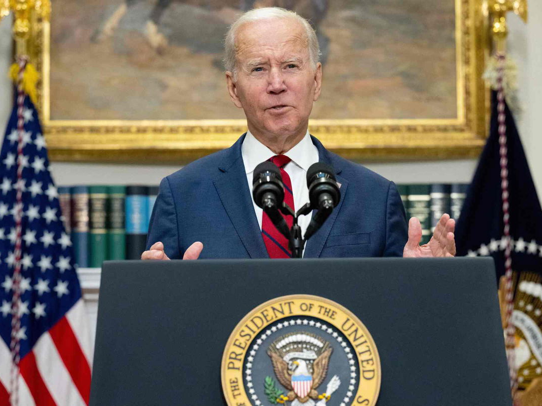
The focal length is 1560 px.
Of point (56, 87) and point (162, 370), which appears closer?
point (162, 370)

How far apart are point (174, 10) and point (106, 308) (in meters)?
5.90

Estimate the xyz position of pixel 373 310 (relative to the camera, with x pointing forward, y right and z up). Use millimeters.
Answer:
(2604, 171, -179)

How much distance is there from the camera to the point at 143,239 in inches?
313

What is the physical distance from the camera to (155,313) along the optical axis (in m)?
2.66

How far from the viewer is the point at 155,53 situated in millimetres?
8445

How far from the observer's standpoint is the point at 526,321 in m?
7.75

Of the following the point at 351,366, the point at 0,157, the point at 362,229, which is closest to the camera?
the point at 351,366

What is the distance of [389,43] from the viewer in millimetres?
8578

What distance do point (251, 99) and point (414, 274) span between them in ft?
5.79

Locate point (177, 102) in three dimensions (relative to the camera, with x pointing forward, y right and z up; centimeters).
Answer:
(841, -50, 55)

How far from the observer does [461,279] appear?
2668mm

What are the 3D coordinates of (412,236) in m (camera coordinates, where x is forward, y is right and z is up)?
(3.52, 0.32, -0.08)

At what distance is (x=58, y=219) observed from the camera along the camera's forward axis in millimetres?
7851

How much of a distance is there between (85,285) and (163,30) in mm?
1493

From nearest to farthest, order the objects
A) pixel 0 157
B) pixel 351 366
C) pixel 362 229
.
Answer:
pixel 351 366, pixel 362 229, pixel 0 157

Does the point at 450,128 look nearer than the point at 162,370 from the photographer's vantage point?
No

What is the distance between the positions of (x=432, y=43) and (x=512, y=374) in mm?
2074

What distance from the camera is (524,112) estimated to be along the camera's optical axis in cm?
850

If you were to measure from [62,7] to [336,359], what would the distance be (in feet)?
20.2

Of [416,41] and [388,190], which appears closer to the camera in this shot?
[388,190]

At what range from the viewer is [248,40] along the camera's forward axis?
4387mm

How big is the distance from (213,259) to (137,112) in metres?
5.75
